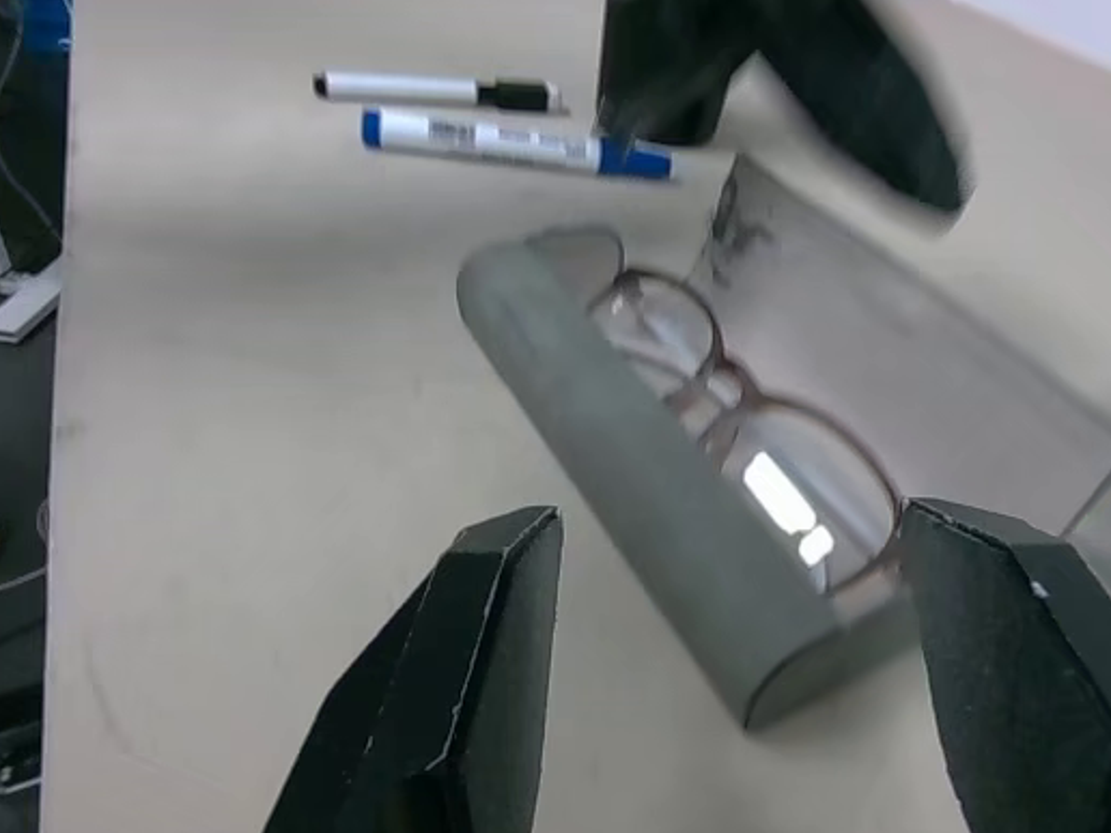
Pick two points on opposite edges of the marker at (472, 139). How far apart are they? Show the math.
True size ~ 12.3 cm
Edge pixels: (361, 127), (669, 162)
Size in pixels = sqrt((669 - 361)**2 + (162 - 127)**2) = 310 px
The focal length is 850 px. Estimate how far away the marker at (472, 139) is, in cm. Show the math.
Distance from the camera = focal length * true size / size in pixels = 850 * 12.3 / 310 = 33.7 cm
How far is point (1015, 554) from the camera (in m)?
0.076
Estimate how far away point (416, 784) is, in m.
0.061
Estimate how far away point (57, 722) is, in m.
0.141
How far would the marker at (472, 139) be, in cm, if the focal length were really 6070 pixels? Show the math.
Distance from the camera = focal length * true size / size in pixels = 6070 * 12.3 / 310 = 240.8 cm
